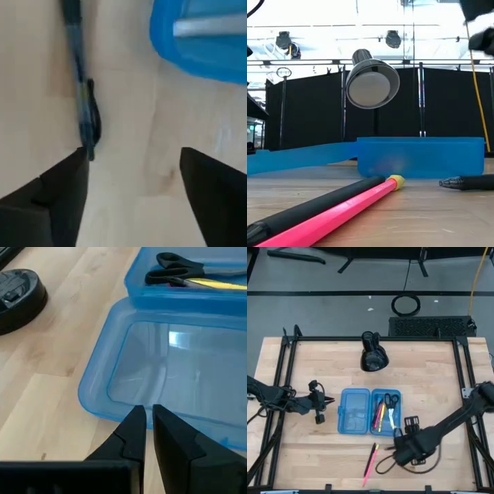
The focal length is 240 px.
what's the forward distance to the black pen near (79, 77) from the fingertips along the gripper's axis
(in centimetres) 5.0
left shift needed to align gripper with the black pen near (79, 77)? Yes or no? yes
I want to point straight at the black pen near (79, 77). In my camera view, up or down? up
